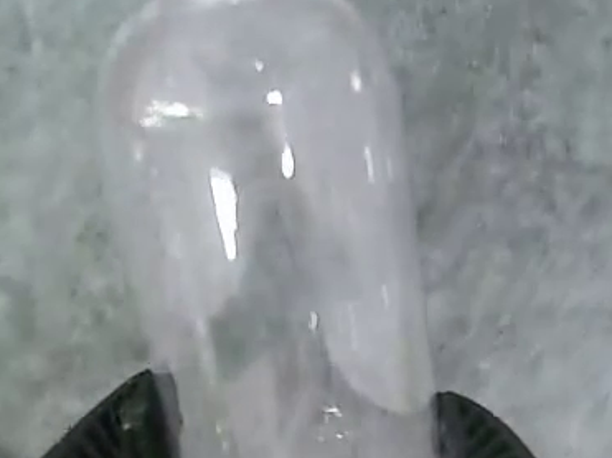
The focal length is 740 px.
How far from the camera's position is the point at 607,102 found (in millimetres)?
168

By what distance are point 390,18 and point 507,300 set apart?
0.222 feet

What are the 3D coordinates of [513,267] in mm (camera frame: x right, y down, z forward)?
(47, 9, 170)

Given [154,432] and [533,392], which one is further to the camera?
[533,392]

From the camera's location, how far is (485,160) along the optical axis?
16.6 cm

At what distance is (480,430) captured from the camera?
0.12 metres

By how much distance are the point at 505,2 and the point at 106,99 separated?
0.09 metres

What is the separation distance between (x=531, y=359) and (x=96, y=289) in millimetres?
101

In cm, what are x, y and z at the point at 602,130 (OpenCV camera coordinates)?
(6.6, -2.2, 16.9)

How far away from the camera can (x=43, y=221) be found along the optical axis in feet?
0.51

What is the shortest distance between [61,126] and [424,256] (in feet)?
0.27

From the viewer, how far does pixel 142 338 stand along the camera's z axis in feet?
0.53

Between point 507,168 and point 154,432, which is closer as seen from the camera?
point 154,432

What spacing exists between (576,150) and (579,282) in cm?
3.0

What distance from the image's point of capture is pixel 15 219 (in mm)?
156

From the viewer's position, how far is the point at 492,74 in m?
0.16

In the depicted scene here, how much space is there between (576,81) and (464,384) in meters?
0.07

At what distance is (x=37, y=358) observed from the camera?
0.525 ft

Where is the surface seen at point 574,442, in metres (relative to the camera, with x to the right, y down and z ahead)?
(0.065, 0.052, 0.177)

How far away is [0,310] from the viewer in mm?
158
